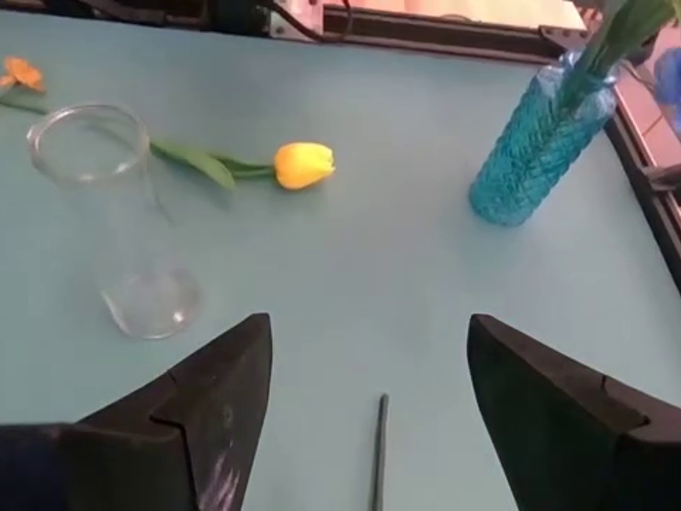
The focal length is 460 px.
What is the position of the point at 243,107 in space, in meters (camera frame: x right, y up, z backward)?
(-0.085, 0.129, -0.398)

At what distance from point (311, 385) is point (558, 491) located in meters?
0.222

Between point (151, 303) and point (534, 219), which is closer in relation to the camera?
point (151, 303)

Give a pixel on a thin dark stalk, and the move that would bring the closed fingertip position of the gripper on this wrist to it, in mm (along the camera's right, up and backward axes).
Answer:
(380, 440), offset (15, -90, -161)

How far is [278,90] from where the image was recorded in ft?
1.360

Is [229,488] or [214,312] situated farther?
[214,312]

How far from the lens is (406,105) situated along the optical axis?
43.0 cm

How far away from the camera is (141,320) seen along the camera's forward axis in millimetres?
290

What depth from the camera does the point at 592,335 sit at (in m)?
0.328

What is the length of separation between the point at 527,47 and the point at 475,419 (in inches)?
16.16

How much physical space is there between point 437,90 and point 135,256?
12.36 inches

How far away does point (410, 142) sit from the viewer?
0.406 metres

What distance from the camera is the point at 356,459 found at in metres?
0.264

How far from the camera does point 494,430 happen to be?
9.2 cm

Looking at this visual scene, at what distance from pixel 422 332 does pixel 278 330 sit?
0.096 meters

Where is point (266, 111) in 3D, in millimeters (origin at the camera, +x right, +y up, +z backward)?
(-65, 125, -400)

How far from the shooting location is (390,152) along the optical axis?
15.63 inches

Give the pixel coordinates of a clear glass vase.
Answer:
(118, 213)

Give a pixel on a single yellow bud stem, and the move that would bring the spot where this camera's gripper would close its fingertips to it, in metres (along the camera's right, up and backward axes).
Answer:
(302, 165), offset (-0.036, 0.085, -0.230)

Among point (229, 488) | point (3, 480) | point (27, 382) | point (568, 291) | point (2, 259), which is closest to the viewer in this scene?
point (3, 480)
